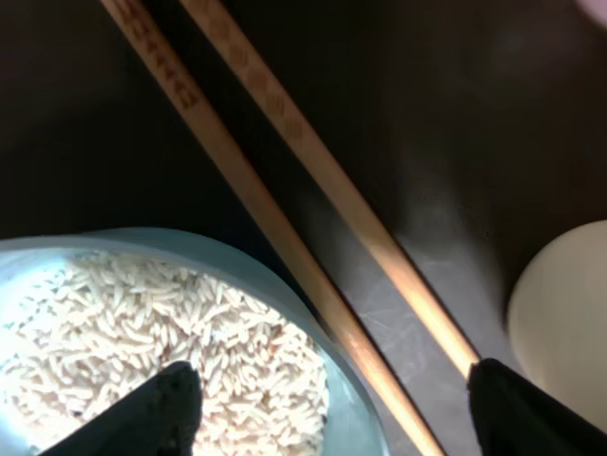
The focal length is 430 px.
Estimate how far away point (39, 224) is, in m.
0.117
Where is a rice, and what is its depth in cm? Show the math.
Pixel: (121, 315)
Endpoints: (3, 345), (325, 377)
Span in pixels = √((325 − 3)² + (377 − 345)²) = 324 px
Real span ≈ 9.0 cm
Distance = focal length × real span / span in pixels = 430 × 9.0 / 324 = 11.9 cm
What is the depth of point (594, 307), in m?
0.098
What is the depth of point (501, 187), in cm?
12.5
